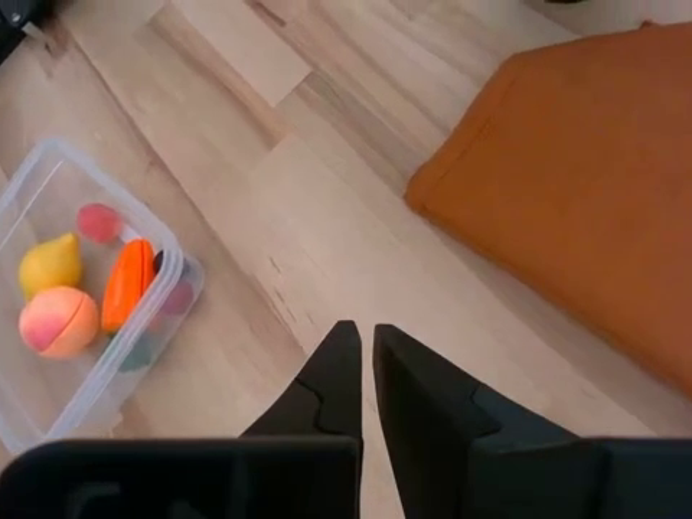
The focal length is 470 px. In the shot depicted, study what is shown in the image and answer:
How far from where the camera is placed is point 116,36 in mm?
430

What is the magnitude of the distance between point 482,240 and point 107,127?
337mm

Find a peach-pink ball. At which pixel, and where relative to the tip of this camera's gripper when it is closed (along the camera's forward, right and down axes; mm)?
[59,320], offset (203, -204, 23)

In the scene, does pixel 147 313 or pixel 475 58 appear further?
pixel 475 58

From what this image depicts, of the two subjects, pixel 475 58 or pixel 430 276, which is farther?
pixel 475 58

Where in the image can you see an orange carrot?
[129,283]

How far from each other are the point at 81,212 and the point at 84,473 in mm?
371

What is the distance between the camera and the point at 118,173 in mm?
387

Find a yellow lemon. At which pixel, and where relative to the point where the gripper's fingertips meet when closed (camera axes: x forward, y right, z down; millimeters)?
(49,267), offset (225, -226, -14)

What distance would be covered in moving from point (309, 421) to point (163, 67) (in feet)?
1.376

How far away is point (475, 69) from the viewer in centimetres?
31.3

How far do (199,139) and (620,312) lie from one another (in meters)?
0.311

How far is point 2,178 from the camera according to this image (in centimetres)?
43.6

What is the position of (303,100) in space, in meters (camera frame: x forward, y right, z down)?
(0.347, -0.032, -0.118)

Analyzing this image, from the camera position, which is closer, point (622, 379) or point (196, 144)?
point (622, 379)

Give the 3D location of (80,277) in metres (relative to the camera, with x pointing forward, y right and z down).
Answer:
(0.354, -0.210, 0.014)

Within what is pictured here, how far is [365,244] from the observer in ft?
1.004

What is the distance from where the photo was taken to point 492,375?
0.267 m

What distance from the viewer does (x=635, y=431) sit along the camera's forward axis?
242mm

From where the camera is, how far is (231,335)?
319 mm
